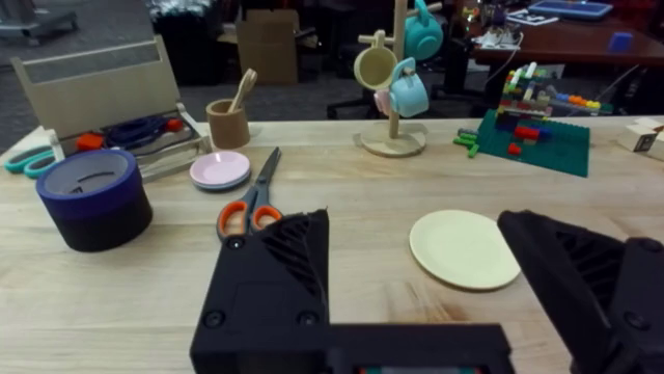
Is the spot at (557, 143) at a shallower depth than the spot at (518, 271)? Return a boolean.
false

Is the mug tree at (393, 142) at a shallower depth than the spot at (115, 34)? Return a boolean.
true

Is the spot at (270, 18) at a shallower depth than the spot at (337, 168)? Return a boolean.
false

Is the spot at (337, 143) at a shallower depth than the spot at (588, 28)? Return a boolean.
true

